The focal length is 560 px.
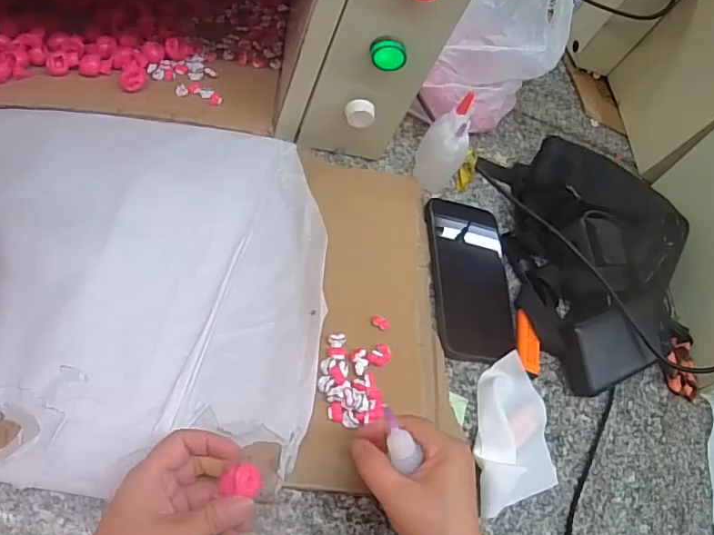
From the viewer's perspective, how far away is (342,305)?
45.2 centimetres

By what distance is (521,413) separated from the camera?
45.9 centimetres

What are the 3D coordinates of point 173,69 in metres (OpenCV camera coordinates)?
(-0.171, -0.206, 0.514)

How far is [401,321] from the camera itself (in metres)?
0.469

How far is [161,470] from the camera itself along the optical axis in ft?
0.999

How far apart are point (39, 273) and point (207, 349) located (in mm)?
145

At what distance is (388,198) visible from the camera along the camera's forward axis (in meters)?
0.536

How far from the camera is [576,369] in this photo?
1.650 feet

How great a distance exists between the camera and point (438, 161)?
0.535 meters

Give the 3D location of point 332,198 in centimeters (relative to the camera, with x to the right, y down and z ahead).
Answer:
(-2.1, -6.3, 50.7)

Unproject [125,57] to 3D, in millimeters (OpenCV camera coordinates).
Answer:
(-212, -218, 491)

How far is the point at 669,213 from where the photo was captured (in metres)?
0.594

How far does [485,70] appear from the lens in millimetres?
652
